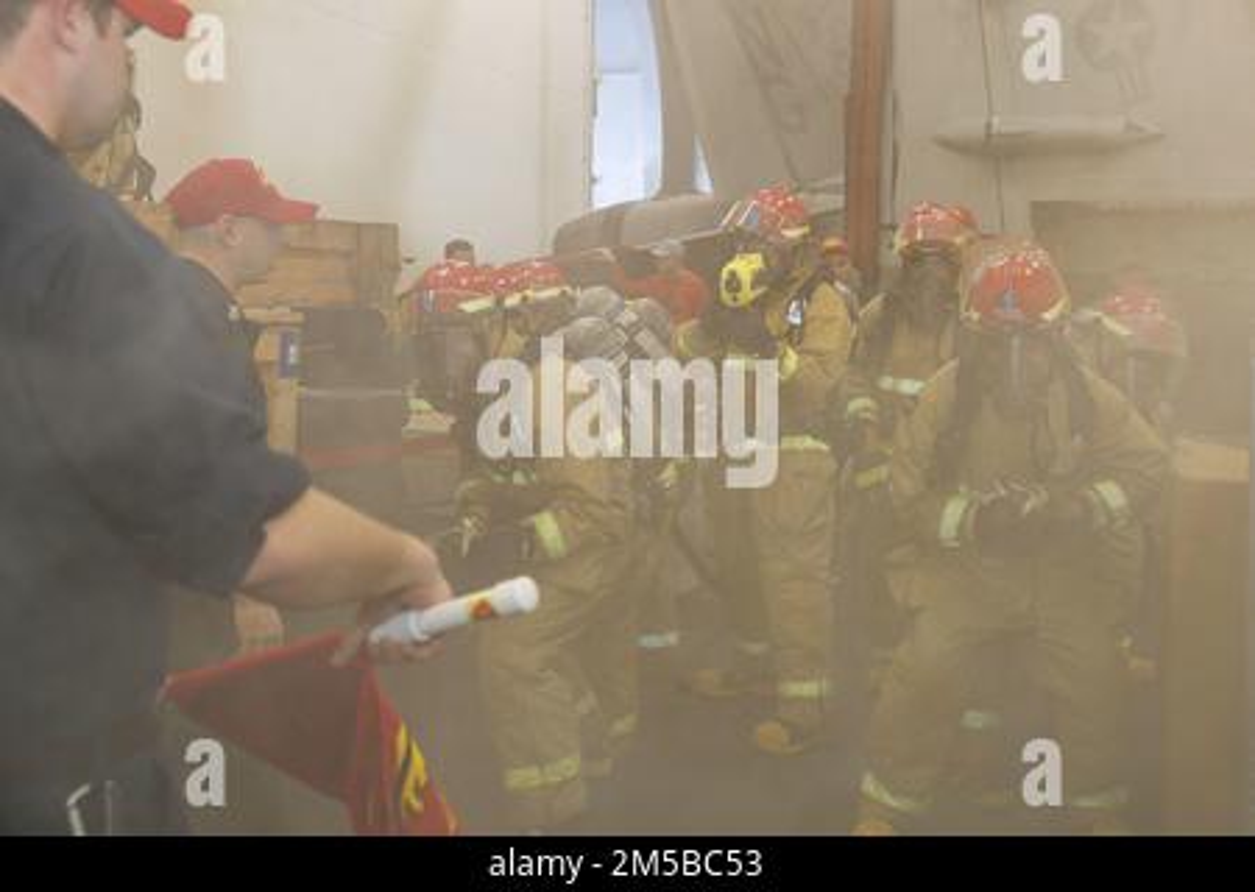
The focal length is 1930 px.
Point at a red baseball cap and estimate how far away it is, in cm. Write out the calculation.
Location: (232, 196)
Edge pixels: (171, 190), (316, 204)
Span in pixels = √((316 - 171)² + (204 - 190)²) = 146 px
True span ≈ 30.6 cm
Depth = focal length × true span / span in pixels = 1930 × 30.6 / 146 = 404.5 cm
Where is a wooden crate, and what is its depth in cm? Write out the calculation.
Location: (316, 263)
Edge pixels: (126, 207), (400, 274)
Span in pixels = √((400 - 126)² + (274 - 207)²) = 282 px
True span ≈ 62.2 cm
Depth = focal length × true span / span in pixels = 1930 × 62.2 / 282 = 425.7 cm
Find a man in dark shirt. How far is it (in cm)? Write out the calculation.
Location: (216, 277)
Edge pixels: (227, 160), (255, 650)
Span in pixels = √((255 - 227)² + (650 - 160)²) = 491 px
True span ≈ 103.5 cm
Depth = focal length × true span / span in pixels = 1930 × 103.5 / 491 = 406.8 cm
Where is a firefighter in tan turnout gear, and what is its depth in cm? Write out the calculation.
Location: (1013, 547)
Edge pixels: (918, 815), (1036, 246)
Span in pixels = √((1036 - 918)² + (815 - 246)²) = 581 px
True span ≈ 137.7 cm
Depth = focal length × true span / span in pixels = 1930 × 137.7 / 581 = 457.4 cm
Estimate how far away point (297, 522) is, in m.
3.021
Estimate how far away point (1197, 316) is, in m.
4.817
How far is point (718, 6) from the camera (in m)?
4.912
